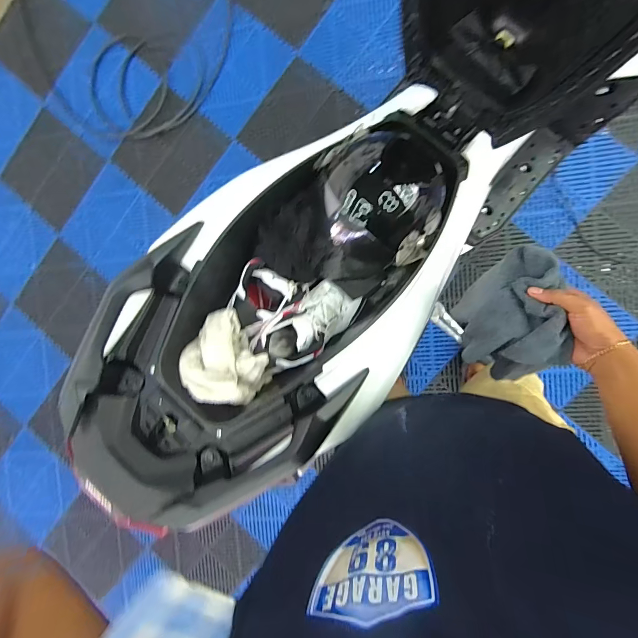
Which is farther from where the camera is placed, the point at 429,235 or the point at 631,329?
the point at 631,329

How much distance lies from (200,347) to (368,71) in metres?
1.23

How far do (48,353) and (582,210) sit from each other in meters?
2.20

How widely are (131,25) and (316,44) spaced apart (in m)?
0.73

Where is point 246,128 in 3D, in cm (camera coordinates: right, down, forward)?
(-29.0, -76.1, 143.6)

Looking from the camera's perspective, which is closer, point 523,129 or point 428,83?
point 523,129

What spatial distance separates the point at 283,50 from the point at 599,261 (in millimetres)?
1372

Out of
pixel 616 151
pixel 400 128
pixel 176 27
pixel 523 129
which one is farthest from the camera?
pixel 176 27

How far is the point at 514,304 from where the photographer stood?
1.665 feet

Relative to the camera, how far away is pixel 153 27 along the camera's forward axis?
1.38 meters

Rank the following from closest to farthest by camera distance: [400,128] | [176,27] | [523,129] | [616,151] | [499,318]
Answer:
[499,318]
[523,129]
[400,128]
[616,151]
[176,27]

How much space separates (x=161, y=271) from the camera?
0.62m

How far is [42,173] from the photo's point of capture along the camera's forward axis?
4.859ft

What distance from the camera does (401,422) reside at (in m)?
0.47

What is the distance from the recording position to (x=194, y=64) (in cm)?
139.8

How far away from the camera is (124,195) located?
1.49 meters

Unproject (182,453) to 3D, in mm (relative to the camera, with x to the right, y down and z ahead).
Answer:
(-231, 228, 610)

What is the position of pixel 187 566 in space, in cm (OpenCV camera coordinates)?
(-55.0, 103.2, 149.5)

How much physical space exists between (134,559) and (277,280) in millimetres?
1685

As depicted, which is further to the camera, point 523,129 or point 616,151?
point 616,151

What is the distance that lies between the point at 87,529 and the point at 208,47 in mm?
2124

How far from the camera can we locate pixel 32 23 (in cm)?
146.5

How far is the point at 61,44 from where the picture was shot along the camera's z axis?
4.856 ft
